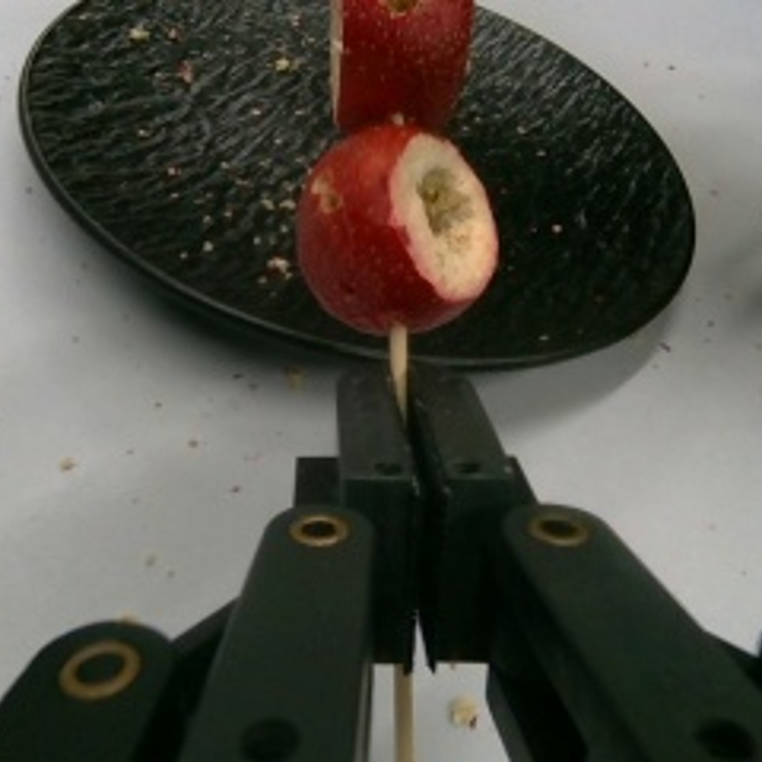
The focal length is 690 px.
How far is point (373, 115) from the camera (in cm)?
9.9
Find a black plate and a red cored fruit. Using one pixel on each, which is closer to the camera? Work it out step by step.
Black plate: at (176, 109), depth: about 21.6 cm
Red cored fruit: at (398, 242), depth: about 8.6 cm
Depths: 8.6 < 21.6
Answer: red cored fruit
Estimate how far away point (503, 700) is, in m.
0.074
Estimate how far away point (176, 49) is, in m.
0.232
